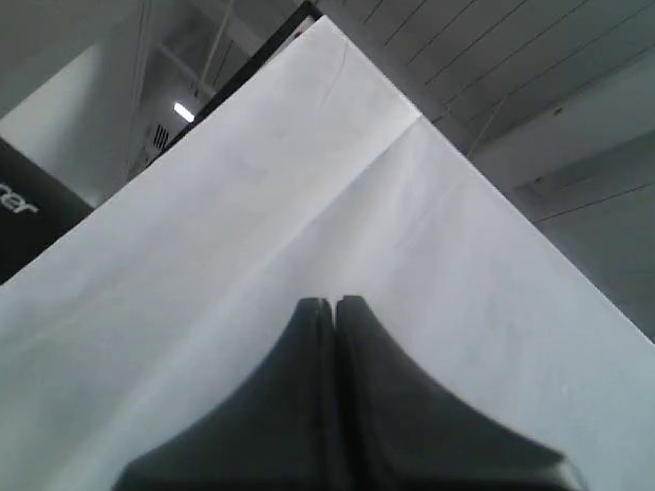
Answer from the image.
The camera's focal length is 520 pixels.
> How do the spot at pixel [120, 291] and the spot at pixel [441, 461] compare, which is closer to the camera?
The spot at pixel [441, 461]
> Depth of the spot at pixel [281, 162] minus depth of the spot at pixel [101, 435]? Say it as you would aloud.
Four inches
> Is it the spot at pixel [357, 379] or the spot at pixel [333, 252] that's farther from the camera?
The spot at pixel [333, 252]
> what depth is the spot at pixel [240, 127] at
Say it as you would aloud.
Twenty-eight inches
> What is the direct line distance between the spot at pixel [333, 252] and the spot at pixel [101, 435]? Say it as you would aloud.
Fourteen inches
